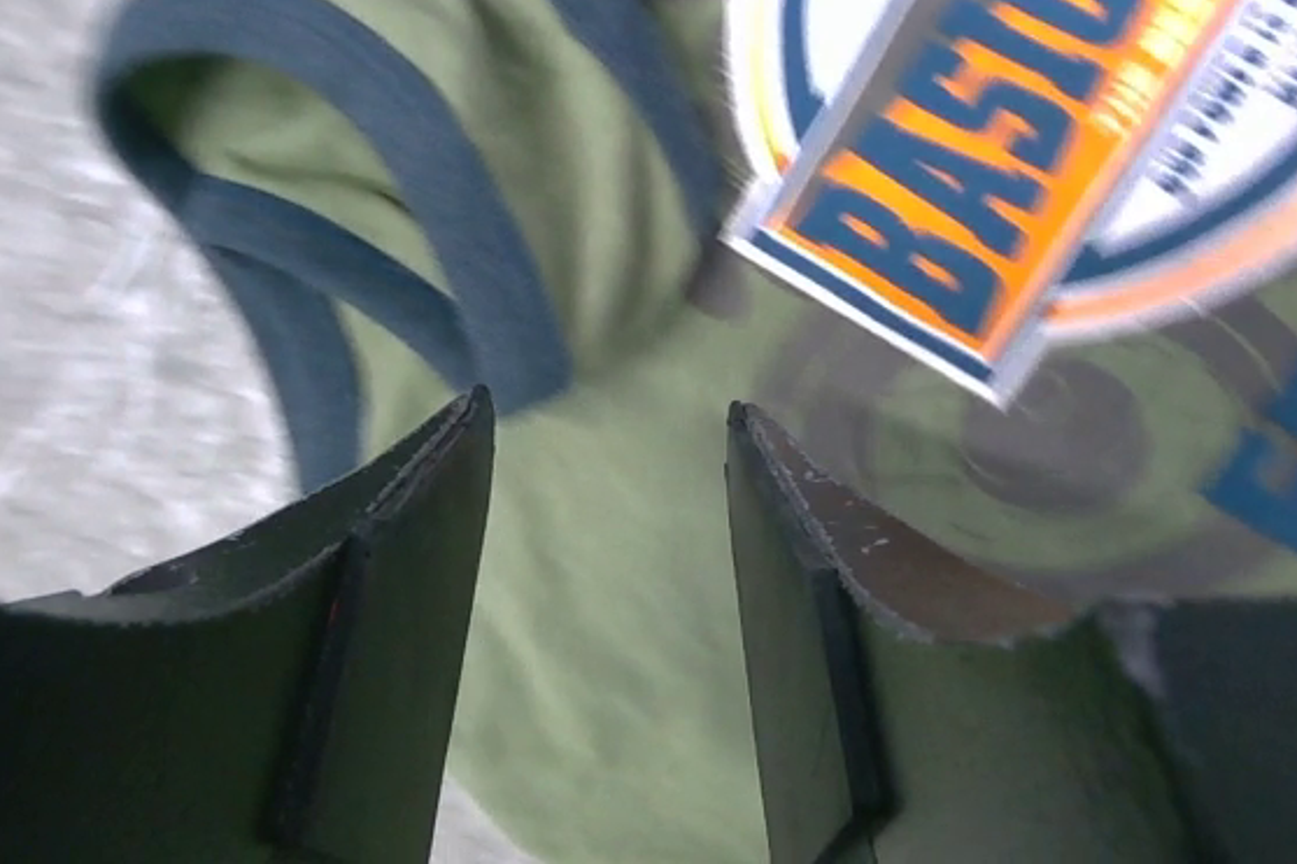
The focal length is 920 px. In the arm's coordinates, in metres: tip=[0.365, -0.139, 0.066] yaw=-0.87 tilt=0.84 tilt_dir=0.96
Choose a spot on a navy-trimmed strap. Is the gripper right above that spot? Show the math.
Navy-trimmed strap: pixel (490, 334)
Going straight down, the gripper lands at: (688, 373)
Gap right in the picture ~ -0.026 m
Gap up in the picture ~ 0.011 m
Picture right, in the arm's axes = (cos(yaw), sin(yaw)) = (cos(-0.87), sin(-0.87)) = (0.645, -0.764)
Picture up, in the arm's axes = (-sin(yaw), cos(yaw)) = (0.764, 0.645)
Move = gap right * picture right + gap up * picture up = -0.026 * (0.645, -0.764) + 0.011 * (0.764, 0.645) = (-0.008, 0.027) m
Goal = tip + move = (0.365, -0.139) + (-0.008, 0.027) = (0.357, -0.112) m
Distance to move = sqrt((-0.008)**2 + 0.027**2) = 0.028 m
Lined up (within 0.02 m)? 0.028 >= 0.02, so no
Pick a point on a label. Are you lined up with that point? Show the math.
Label: pixel (1058, 12)
Going straight down, the gripper lands at: (688, 373)
Gap right in the picture ~ 0.072 m
Gap up in the picture ~ 0.071 m
Picture right, in the arm's axes = (cos(yaw), sin(yaw)) = (cos(-0.87), sin(-0.87)) = (0.645, -0.764)
Picture up, in the arm's axes = (-sin(yaw), cos(yaw)) = (0.764, 0.645)
Move = gap right * picture right + gap up * picture up = 0.072 * (0.645, -0.764) + 0.071 * (0.764, 0.645) = (0.101, -0.009) m
Goal = tip + move = (0.365, -0.139) + (0.101, -0.009) = (0.466, -0.148) m
Distance to move = sqrt(0.101**2 + (-0.009)**2) = 0.101 m
Lined up (within 0.02 m)? 0.101 >= 0.02, so no
